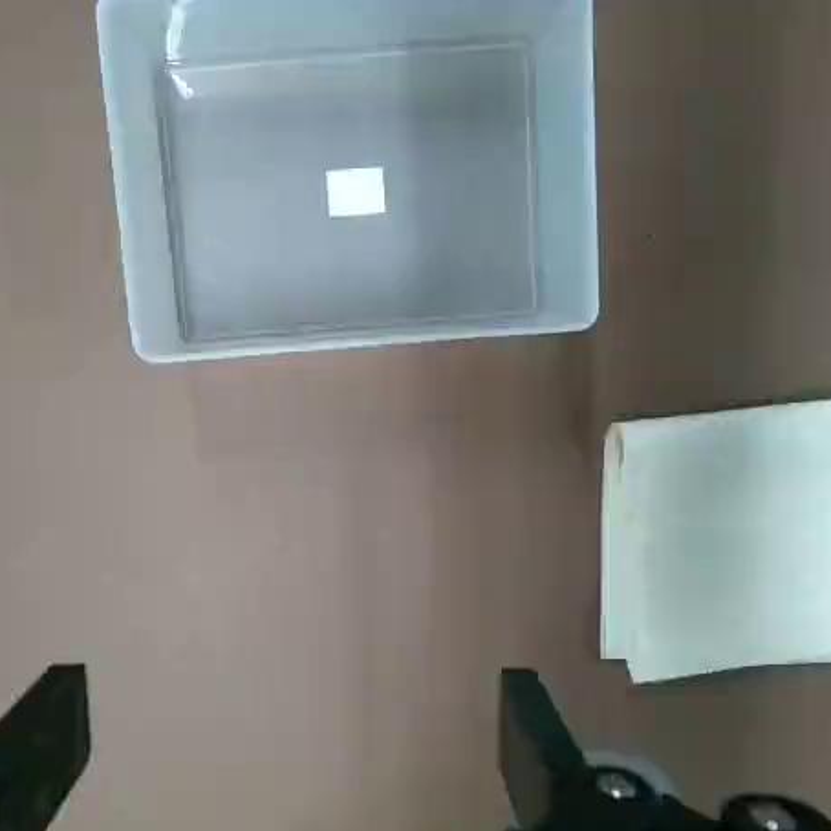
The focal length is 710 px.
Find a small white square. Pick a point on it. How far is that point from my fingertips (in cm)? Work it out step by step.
Where the fingertips would meet: pixel (298, 679), depth ~ 15.6 cm
Small white square: pixel (356, 191), depth ~ 57.2 cm
Ahead = object depth - fingertip depth = 57.2 - 15.6 = 41.6 cm
Right of the fingertips ~ 2.4 cm
Down from the fingertips ~ -25.9 cm
Total distance = sqrt(ahead**2 + right**2 + down**2) = sqrt(41.6**2 + 2.4**2 + (-25.9)**2) = 49.1 cm
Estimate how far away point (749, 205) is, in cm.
57.1
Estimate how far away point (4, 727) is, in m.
0.12
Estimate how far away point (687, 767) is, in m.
0.64
